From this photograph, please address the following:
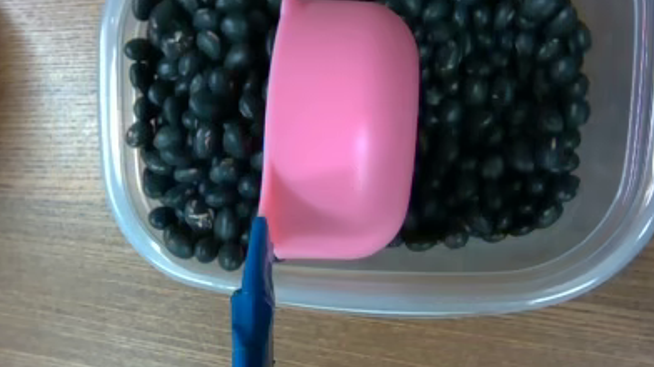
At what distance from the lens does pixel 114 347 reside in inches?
10.00

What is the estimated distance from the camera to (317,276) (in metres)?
0.164

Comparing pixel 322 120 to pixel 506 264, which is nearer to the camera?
pixel 322 120

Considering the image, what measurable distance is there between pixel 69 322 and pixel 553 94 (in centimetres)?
23.7

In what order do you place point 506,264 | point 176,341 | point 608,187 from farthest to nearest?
point 176,341 > point 506,264 > point 608,187

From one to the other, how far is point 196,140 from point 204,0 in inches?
1.68

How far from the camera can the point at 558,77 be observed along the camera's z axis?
0.574ft

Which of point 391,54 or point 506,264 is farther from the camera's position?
point 506,264

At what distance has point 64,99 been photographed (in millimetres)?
252

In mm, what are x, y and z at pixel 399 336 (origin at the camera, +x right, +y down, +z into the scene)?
(30, 64, 228)

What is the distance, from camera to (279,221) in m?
0.130

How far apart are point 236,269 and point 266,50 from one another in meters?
0.067

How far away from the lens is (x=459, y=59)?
0.184m

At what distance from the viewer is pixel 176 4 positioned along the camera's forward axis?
0.166 metres

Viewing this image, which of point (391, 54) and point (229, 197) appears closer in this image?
point (391, 54)

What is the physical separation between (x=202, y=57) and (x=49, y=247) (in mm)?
157

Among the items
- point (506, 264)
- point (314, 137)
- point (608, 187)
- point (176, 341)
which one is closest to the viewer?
point (314, 137)

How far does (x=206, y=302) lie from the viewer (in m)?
0.244

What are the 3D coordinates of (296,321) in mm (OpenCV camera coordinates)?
(-14, 61, 236)

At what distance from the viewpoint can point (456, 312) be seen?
15.4 cm

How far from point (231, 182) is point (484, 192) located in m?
0.082

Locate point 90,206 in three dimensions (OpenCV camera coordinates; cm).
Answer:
(-11.5, 1.1, 25.2)
